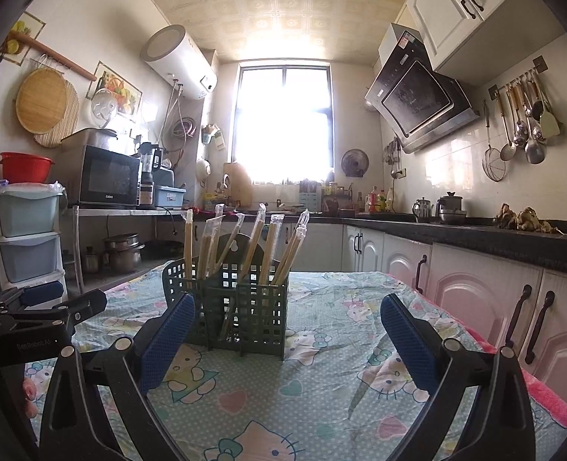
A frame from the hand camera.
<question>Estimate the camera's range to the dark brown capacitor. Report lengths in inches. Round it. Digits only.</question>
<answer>not in the image</answer>
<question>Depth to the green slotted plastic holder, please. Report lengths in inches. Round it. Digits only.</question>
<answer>11</answer>
